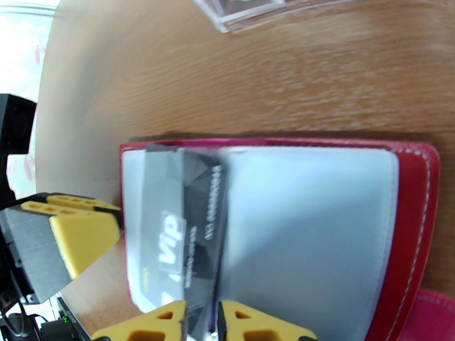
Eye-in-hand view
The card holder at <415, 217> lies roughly 7.6cm from the fingertips.
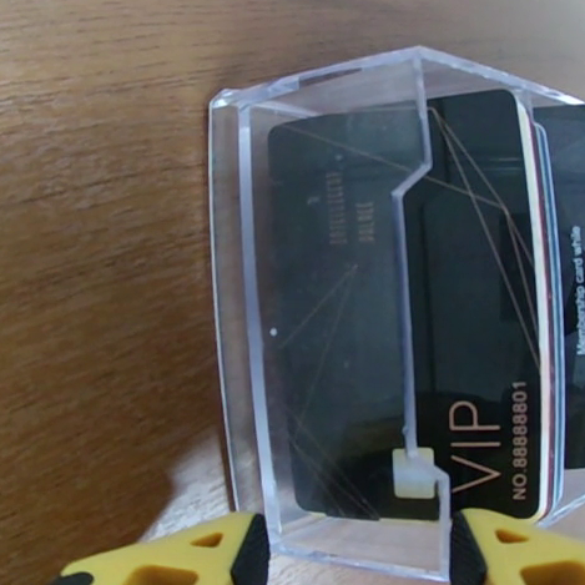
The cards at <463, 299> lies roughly 4.5cm from the fingertips.
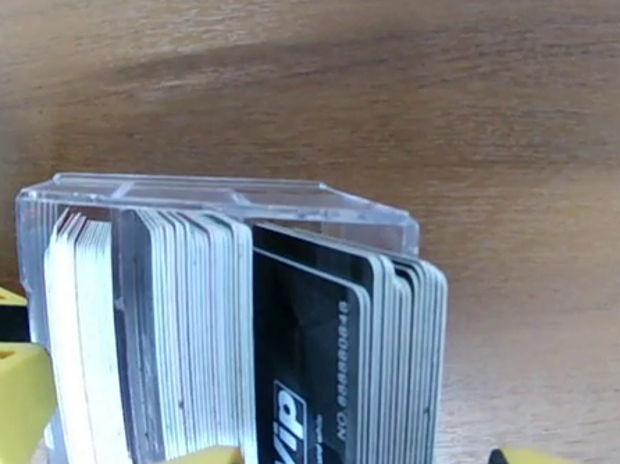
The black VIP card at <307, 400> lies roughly 2.5cm from the fingertips.
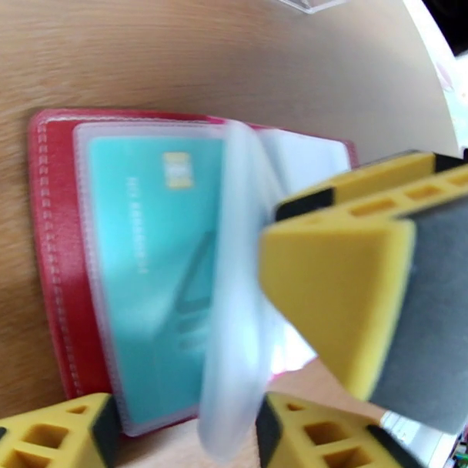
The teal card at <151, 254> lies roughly 4.7cm from the fingertips.
